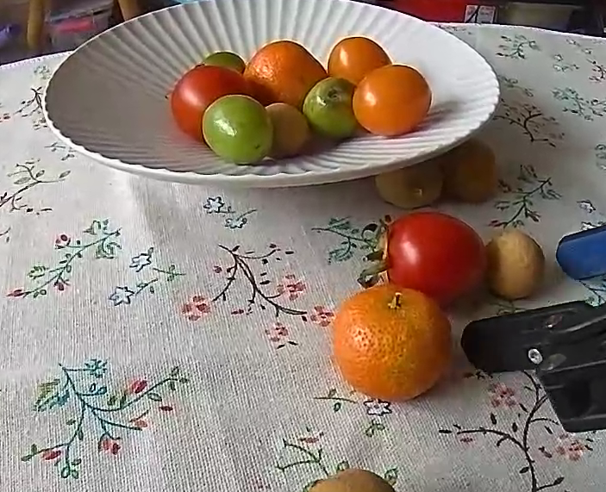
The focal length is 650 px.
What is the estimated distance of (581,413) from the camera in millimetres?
133

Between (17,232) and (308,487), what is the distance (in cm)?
17.2

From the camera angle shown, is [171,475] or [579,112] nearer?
[171,475]

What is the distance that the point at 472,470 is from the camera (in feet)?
0.573

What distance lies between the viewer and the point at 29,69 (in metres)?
0.398

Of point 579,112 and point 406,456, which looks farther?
point 579,112

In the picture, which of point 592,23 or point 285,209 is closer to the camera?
point 285,209

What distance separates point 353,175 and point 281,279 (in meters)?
0.048

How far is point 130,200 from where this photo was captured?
27.5 cm

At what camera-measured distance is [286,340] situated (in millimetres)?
213

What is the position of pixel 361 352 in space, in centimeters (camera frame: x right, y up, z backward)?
(1.7, -3.1, -18.3)

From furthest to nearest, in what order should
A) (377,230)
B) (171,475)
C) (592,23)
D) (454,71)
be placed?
(592,23), (454,71), (377,230), (171,475)

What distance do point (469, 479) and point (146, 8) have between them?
1.228 meters

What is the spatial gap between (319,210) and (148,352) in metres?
0.100

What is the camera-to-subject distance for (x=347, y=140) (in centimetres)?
29.0

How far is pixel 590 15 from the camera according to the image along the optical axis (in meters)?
1.308

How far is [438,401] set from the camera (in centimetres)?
19.4

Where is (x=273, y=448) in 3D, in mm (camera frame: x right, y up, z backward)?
(-9, -59, -181)

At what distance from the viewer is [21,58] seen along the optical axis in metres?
1.181

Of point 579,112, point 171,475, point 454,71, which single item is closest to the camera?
point 171,475

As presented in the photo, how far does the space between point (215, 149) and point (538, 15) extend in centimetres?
128.0

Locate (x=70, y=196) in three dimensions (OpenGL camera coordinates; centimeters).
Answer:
(-10.5, 2.5, -27.9)

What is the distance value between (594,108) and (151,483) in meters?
0.355
